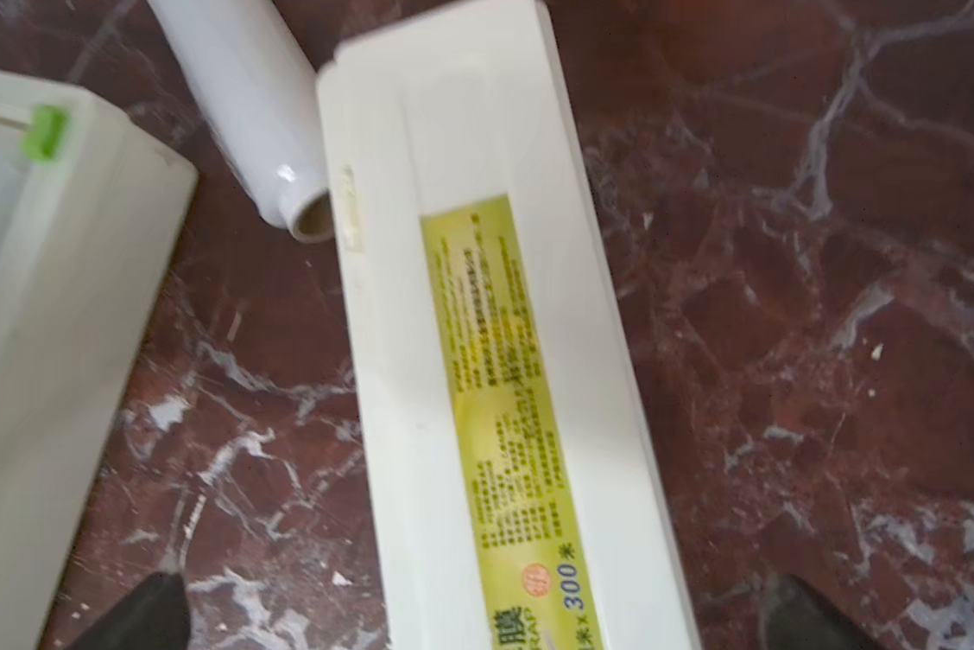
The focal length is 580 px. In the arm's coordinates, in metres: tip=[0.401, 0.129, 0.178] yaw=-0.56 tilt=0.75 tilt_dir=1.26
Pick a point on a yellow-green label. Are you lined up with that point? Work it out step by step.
Yellow-green label: at (509, 428)
Going straight down, the gripper lands at: (529, 529)
Error right in the picture ≈ -0.005 m
Error up in the picture ≈ 0.026 m
Picture right, in the arm's axes = (cos(yaw), sin(yaw)) = (cos(-0.56), sin(-0.56)) = (0.847, -0.531)
Picture up, in the arm's axes = (-sin(yaw), cos(yaw)) = (0.531, 0.847)
Move = error right × picture right + error up × picture up = -0.005 × (0.847, -0.531) + 0.026 × (0.531, 0.847) = (0.010, 0.025) m
Goal = tip + move = (0.401, 0.129) + (0.010, 0.025) = (0.411, 0.154) m
Distance to move = √(0.010² + 0.025²) = 0.027 m
Lined up (within 0.02 m)? 0.027 ≥ 0.02, so no
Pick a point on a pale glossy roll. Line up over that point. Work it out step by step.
Pale glossy roll: at (195, 1)
Going straight down, the gripper lands at: (529, 529)
Error right in the picture ≈ -0.167 m
Error up in the picture ≈ 0.219 m
Picture right, in the arm's axes = (cos(yaw), sin(yaw)) = (cos(-0.56), sin(-0.56)) = (0.847, -0.531)
Picture up, in the arm's axes = (-sin(yaw), cos(yaw)) = (0.531, 0.847)
Move = error right × picture right + error up × picture up = -0.167 × (0.847, -0.531) + 0.219 × (0.531, 0.847) = (-0.025, 0.274) m
Goal = tip + move = (0.401, 0.129) + (-0.025, 0.274) = (0.376, 0.403) m
Distance to move = √((-0.025)² + 0.274²) = 0.275 m
Lined up to begin with (within 0.02 m)? 0.275 ≥ 0.02, so no
